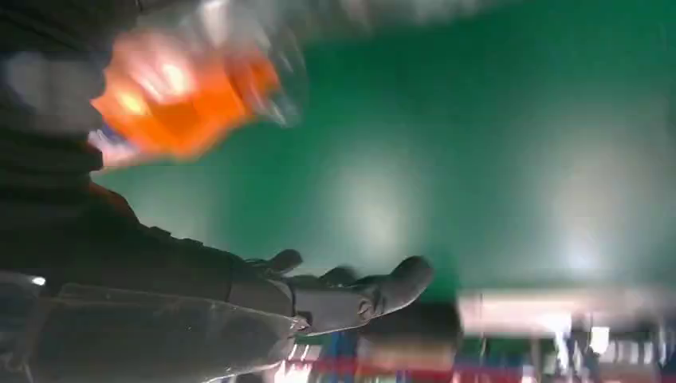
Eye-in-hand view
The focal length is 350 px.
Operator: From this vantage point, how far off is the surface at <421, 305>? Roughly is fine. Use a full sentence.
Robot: The distance from the camera to the surface at <421, 305> is 0.75 meters.
